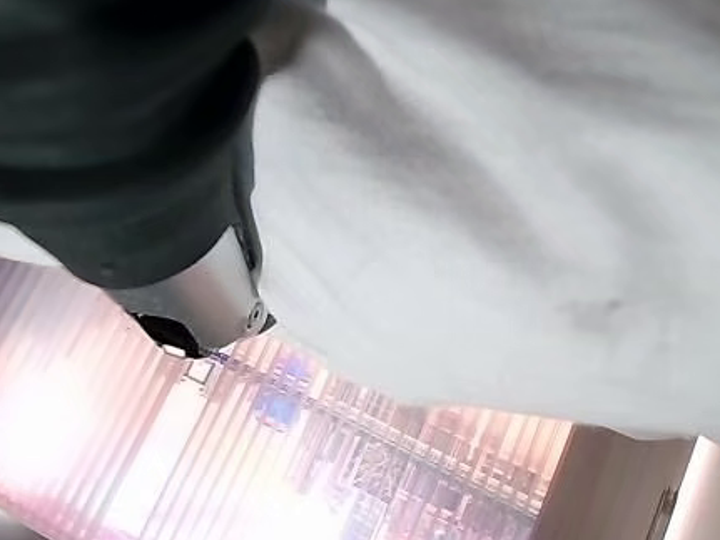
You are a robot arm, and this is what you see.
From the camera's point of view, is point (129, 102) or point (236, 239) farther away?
point (236, 239)

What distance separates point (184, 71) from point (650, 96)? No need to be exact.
about 7 centimetres

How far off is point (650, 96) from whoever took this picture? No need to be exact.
about 8 centimetres

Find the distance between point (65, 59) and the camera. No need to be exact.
about 6 centimetres

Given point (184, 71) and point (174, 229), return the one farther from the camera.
point (174, 229)

